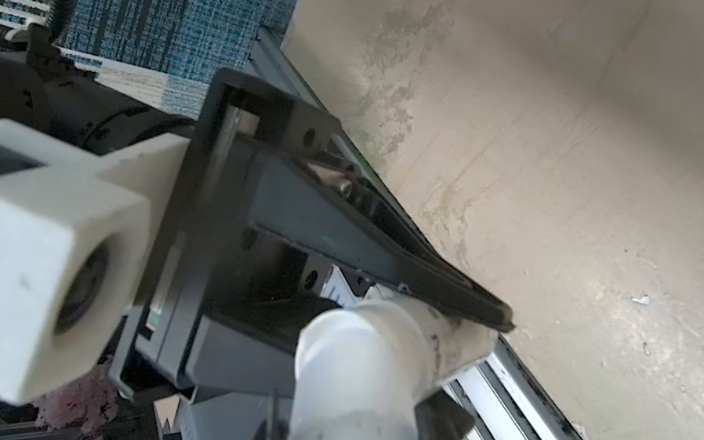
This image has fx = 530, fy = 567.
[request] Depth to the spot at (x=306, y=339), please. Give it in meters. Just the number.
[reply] 0.120
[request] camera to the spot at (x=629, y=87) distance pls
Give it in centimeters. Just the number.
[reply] 30.4
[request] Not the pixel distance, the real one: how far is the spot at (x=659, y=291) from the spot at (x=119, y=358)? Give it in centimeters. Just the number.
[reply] 26.5
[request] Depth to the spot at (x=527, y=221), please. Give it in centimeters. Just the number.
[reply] 35.8
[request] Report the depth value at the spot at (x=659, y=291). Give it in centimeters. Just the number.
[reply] 28.9
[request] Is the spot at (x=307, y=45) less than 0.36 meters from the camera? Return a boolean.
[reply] false
